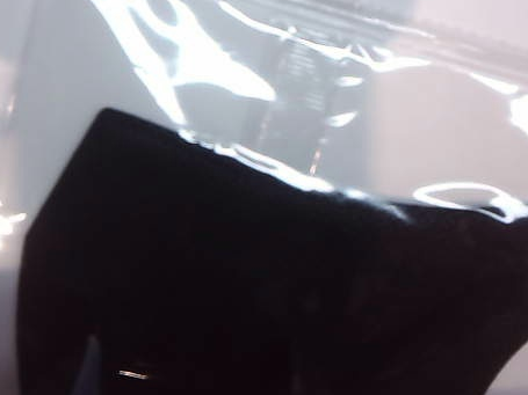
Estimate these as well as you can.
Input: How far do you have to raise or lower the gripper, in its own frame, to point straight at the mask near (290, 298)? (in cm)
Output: 0.5 up
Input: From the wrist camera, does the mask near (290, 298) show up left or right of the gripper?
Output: right
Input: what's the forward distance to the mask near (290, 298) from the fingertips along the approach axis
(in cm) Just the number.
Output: 0.8
